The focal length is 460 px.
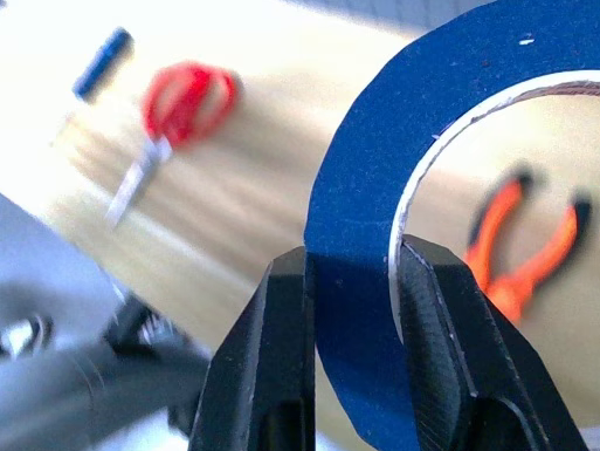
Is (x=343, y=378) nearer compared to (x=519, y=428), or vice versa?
(x=519, y=428)

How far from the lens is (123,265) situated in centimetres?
38.4

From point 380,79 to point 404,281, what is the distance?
0.047 metres

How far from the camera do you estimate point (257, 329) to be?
7.0 centimetres

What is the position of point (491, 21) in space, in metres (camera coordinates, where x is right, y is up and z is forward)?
(0.042, 0.045, 0.099)

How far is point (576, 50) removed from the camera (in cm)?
9.5

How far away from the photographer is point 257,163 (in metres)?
0.379

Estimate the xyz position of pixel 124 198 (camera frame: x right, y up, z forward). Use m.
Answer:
(-0.157, 0.024, 0.415)

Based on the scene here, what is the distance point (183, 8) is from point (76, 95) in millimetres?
148

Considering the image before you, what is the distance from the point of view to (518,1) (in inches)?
3.90

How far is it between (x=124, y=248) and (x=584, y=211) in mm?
343

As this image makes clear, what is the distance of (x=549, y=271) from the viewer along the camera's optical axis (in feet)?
0.875

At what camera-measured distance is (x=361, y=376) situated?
95 mm

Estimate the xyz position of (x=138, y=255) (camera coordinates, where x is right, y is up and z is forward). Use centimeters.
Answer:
(-13.3, -2.5, 38.2)

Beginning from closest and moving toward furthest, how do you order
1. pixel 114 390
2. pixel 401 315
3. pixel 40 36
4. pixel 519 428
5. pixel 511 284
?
pixel 519 428
pixel 401 315
pixel 511 284
pixel 114 390
pixel 40 36

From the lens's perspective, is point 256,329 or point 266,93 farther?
point 266,93

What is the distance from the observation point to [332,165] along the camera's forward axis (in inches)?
4.02

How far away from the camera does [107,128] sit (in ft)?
1.516

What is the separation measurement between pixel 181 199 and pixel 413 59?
31.5cm

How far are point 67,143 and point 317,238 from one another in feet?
1.496

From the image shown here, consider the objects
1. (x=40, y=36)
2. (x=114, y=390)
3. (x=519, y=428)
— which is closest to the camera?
(x=519, y=428)

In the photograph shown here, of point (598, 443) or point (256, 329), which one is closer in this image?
point (256, 329)

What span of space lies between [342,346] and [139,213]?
34.1 cm
